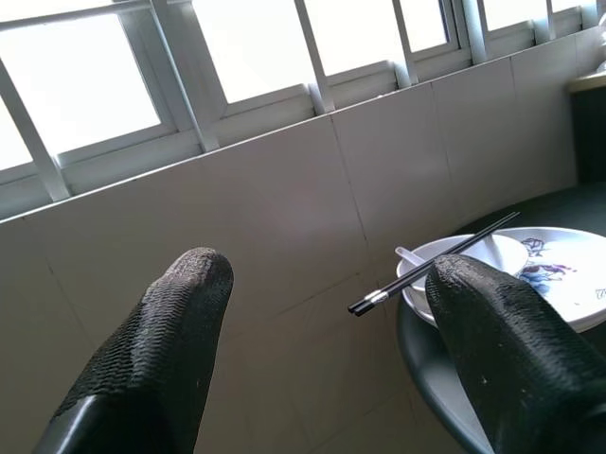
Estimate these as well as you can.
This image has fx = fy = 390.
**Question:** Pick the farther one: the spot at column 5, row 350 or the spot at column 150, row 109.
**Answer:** spot at column 150, row 109

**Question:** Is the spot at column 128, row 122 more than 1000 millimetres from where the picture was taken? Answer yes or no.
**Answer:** No

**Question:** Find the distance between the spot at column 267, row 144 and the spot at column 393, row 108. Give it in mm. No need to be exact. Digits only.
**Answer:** 217

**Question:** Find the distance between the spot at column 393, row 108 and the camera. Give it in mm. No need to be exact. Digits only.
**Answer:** 584

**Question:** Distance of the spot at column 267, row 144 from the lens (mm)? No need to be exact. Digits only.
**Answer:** 498

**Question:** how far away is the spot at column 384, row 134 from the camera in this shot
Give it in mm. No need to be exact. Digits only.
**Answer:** 582

